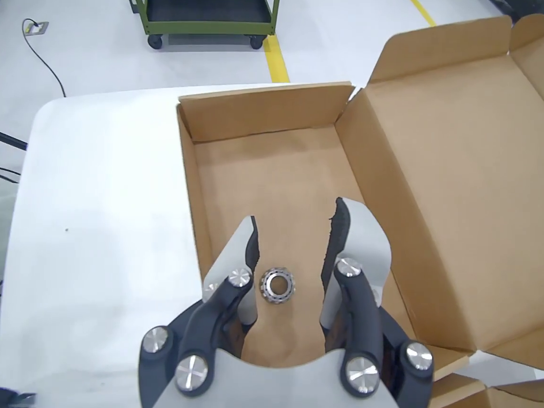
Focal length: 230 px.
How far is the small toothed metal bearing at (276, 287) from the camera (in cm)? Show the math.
Physical span ≈ 3.5 cm
Edges: (275, 268), (278, 304)
Span in pixels = √((278 − 275)² + (304 − 268)²) = 36 px
Depth = focal length × physical span / span in pixels = 230 × 3.5 / 36 = 22.4 cm
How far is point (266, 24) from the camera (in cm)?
107.6
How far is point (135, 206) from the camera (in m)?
0.256
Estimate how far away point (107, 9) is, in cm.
113.8
